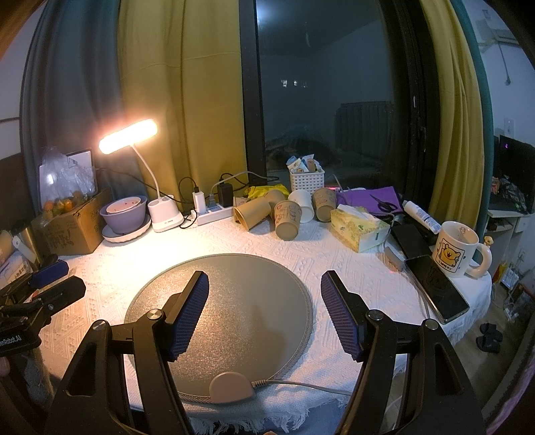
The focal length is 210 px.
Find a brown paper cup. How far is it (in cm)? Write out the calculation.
Location: (287, 212)
Edge pixels: (274, 218), (299, 222)
Span in the image = sqrt((299 - 274)^2 + (222 - 218)^2) = 25 px
Physical span: about 6.0 cm
Depth = focal length * physical span / span in the image = 210 * 6.0 / 25 = 50.4 cm
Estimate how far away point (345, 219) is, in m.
0.435
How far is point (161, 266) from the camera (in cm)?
40.6
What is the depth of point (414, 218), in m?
0.418
